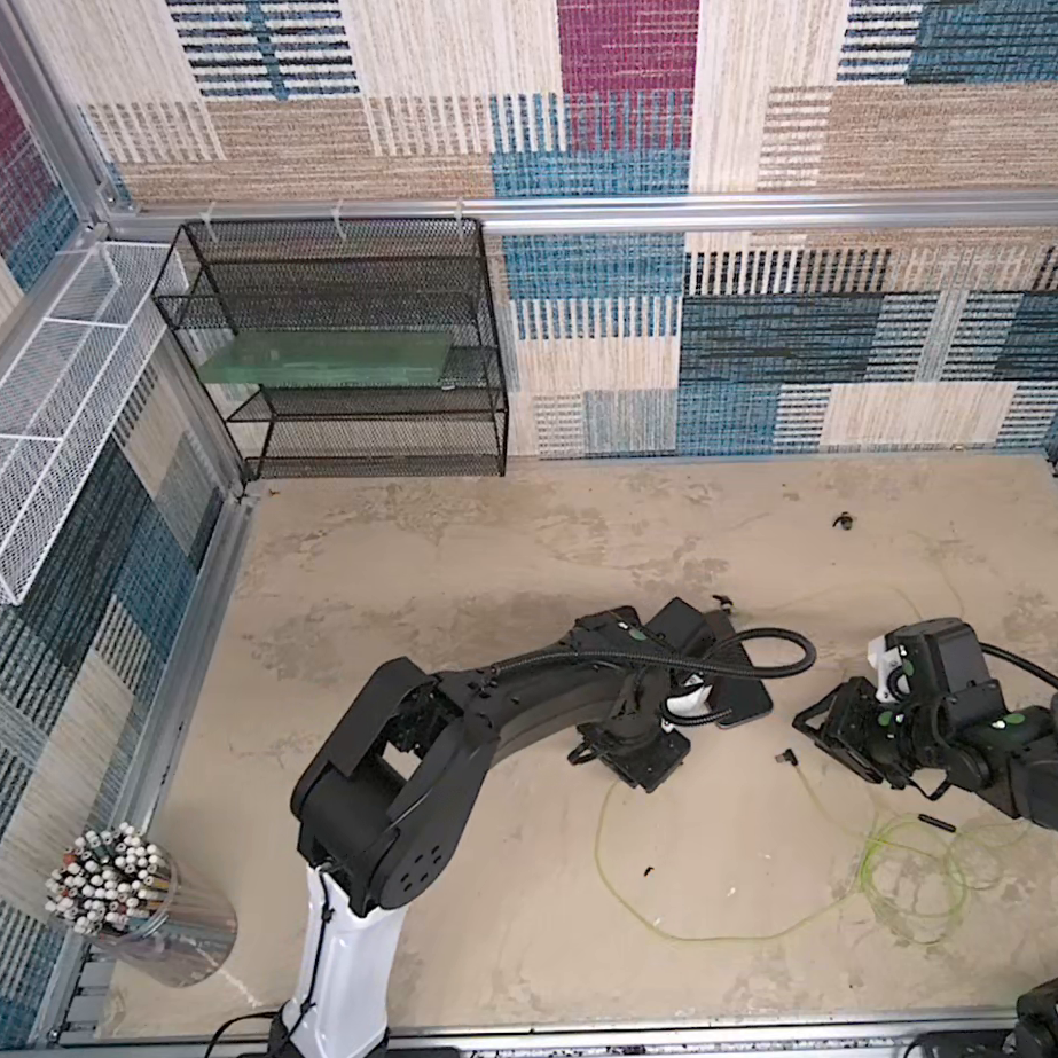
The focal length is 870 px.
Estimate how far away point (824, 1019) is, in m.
0.804
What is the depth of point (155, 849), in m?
0.707
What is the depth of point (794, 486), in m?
1.211
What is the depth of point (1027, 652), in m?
1.039
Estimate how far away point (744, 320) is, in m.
1.110
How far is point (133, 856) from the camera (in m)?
0.699
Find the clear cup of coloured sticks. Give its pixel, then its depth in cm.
(114, 886), 68.3 cm
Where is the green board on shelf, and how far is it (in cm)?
(228, 358), 103.1 cm
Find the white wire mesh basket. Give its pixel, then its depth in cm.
(55, 438), 72.7 cm
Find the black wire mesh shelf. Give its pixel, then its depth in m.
(345, 347), 1.083 m
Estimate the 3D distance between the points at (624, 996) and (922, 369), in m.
0.852
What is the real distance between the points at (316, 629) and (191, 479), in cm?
30.2
